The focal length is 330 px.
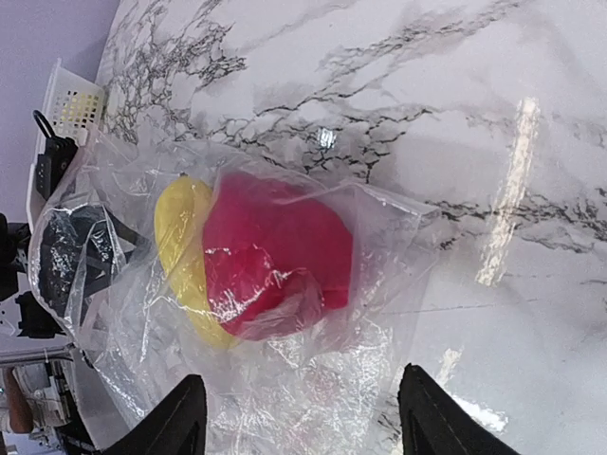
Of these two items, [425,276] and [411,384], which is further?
[425,276]

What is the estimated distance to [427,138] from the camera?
0.144 meters

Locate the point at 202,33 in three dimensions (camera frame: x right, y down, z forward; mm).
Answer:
(-92, -190, 278)

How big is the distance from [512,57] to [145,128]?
0.364 meters

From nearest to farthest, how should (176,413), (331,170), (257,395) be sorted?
(176,413)
(331,170)
(257,395)

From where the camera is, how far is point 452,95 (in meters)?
0.135

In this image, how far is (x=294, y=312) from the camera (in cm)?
14.0

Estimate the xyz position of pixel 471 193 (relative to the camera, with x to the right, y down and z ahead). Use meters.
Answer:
(0.078, -0.014, 0.131)

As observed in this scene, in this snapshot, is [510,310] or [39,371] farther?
[39,371]

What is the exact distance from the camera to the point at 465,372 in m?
0.129

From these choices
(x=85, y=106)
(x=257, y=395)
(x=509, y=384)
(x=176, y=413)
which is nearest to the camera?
(x=176, y=413)

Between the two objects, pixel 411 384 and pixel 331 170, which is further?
pixel 331 170

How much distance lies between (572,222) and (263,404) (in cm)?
21.8

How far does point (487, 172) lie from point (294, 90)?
128 millimetres

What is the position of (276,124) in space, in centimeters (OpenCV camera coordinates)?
(-1.3, -6.6, 20.8)

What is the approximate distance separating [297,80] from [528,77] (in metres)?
0.138

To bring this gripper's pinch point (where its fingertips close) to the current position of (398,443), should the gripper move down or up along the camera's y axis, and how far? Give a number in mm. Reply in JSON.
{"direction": "down", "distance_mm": 68}

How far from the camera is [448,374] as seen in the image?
13.4 cm

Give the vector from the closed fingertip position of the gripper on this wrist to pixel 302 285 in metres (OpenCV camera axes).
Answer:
(0.002, -0.026, 0.041)

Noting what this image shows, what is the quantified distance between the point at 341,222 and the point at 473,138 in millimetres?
75

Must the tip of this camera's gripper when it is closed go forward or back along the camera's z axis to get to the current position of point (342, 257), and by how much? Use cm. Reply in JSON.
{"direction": "forward", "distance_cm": 5.7}

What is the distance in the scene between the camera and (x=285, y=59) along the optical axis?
20.5cm

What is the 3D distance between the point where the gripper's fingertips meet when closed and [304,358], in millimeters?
99

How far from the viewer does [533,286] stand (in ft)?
0.366

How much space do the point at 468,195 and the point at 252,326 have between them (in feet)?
0.371

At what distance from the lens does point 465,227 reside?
133 mm

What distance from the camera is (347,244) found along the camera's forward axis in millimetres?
155
